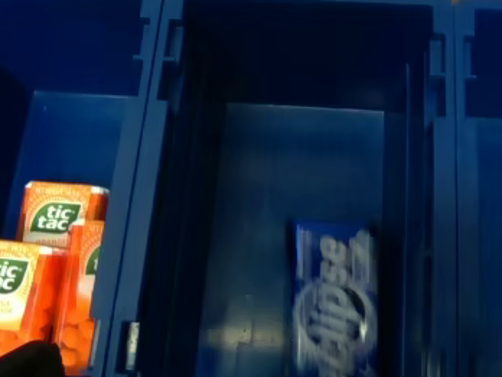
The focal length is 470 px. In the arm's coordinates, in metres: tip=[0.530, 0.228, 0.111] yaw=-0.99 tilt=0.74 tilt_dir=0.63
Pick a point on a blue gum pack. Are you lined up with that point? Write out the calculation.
Blue gum pack: pixel (331, 315)
Where the gripper would land if it went straight down: (297, 335)
Gap right in the image ≈ 0.013 m
Gap up in the image ≈ 0.007 m
Image right, in the arm's axes = (cos(yaw), sin(yaw)) = (cos(-0.99), sin(-0.99)) = (0.549, -0.836)
Image up, in the arm's axes = (-sin(yaw), cos(yaw)) = (0.836, 0.549)
Move = gap right × image right + gap up × image up = 0.013 × (0.549, -0.836) + 0.007 × (0.836, 0.549) = (0.013, -0.007) m
Goal = tip + move = (0.530, 0.228) + (0.013, -0.007) = (0.543, 0.221) m
Distance to move = √(0.013² + (-0.007)²) = 0.015 m
Lined up (within 0.02 m)? 0.015 < 0.02, so yes
